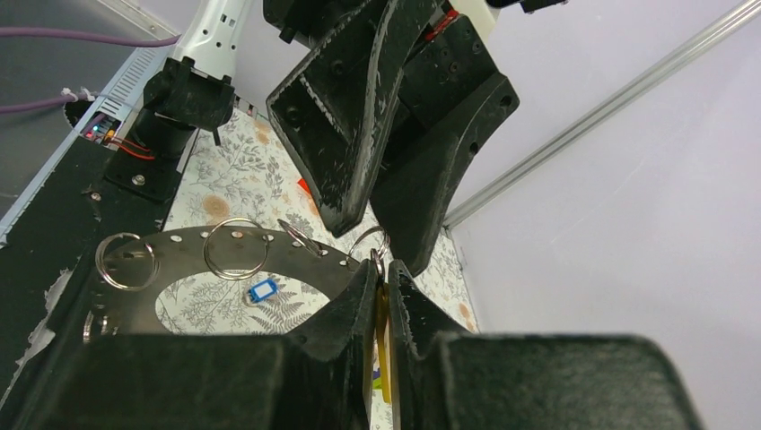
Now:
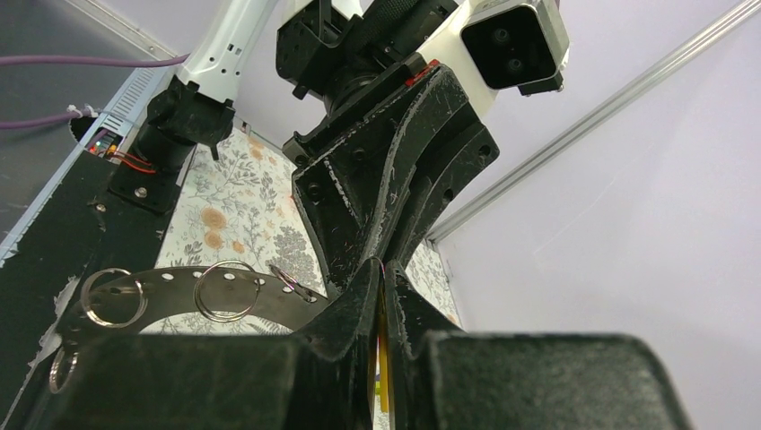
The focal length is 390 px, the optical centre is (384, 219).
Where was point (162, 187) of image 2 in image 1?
[162, 174]
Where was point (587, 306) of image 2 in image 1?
[607, 299]
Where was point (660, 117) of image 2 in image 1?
[694, 97]
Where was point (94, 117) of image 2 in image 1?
[91, 101]
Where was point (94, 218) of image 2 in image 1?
[89, 207]
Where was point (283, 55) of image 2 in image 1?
moved
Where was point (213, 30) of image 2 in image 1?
[208, 5]
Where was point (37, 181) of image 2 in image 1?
[28, 169]
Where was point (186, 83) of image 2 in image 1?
[180, 59]
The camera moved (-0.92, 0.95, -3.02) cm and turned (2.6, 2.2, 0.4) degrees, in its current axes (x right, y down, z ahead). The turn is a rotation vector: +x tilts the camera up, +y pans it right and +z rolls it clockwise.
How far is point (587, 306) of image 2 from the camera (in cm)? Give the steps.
Match in image 1: (607, 299)
Lens distortion: small
With the camera's turn undone = (607, 299) rotated by (-2.6, -2.2, -0.4) degrees = (590, 314)
Disparity in y = 314 - 306 = 8 px, too small to triangulate
Depth by eye: about 79.7 cm
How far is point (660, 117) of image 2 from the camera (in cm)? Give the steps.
Match in image 1: (694, 97)
Lens distortion: small
With the camera's turn undone = (694, 97) rotated by (-2.6, -2.2, -0.4) degrees = (666, 117)
Disparity in x = 666 - 660 = 6 px, too small to triangulate
Depth by eye: about 85.7 cm
